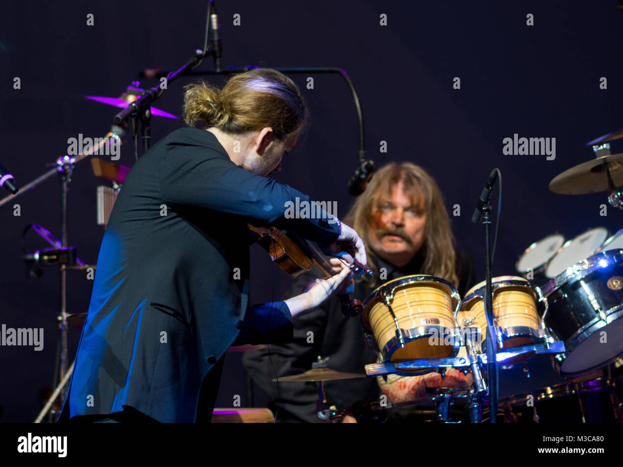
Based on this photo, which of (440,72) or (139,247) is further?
(440,72)

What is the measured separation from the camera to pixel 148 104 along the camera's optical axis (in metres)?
5.41

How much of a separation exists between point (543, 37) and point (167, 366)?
687 cm

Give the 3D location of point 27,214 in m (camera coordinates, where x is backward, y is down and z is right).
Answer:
(-9.02, -0.14, -2.14)

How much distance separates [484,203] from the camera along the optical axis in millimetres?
4844

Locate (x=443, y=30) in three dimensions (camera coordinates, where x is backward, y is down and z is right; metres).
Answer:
(-9.56, -1.61, 1.05)

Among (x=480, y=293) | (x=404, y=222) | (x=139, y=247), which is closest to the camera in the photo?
(x=139, y=247)

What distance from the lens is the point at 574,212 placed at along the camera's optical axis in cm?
968

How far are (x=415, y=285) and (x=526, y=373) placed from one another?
1160mm

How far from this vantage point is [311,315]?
7.61 metres

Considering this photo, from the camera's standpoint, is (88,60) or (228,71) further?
(88,60)

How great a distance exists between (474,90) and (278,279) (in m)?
2.16

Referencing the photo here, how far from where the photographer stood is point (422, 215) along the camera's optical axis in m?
8.26

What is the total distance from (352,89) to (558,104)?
3835 millimetres

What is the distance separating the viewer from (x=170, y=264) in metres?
3.45

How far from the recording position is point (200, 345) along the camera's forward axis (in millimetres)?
3527

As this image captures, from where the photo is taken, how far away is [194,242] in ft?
11.7

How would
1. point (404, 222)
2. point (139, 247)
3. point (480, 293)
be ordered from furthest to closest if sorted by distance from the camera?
point (404, 222) → point (480, 293) → point (139, 247)

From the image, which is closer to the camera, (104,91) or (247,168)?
(247,168)

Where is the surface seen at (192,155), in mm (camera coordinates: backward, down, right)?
(-3556, -232, -351)

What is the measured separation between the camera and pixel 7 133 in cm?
889

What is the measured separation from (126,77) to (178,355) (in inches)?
239

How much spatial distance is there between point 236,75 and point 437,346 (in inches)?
65.5
